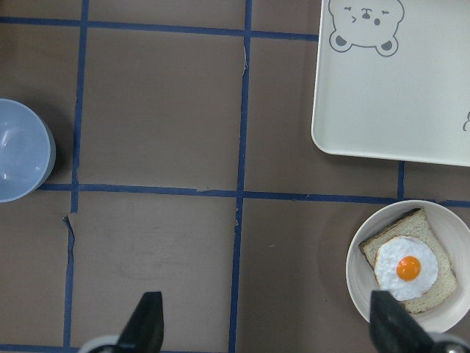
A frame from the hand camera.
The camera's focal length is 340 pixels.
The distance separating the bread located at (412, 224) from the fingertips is 41 cm.
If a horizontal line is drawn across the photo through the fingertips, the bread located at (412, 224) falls above it.
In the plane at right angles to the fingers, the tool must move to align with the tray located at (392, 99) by 22 cm to the right and 13 cm up.
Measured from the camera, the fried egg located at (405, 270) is 47 cm away.
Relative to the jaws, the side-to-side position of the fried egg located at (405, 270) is 22 cm to the right.
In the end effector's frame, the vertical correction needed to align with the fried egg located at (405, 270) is 11 cm down.
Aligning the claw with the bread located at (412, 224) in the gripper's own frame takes 24 cm to the right and 5 cm down.
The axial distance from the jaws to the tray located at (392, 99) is 37 cm.
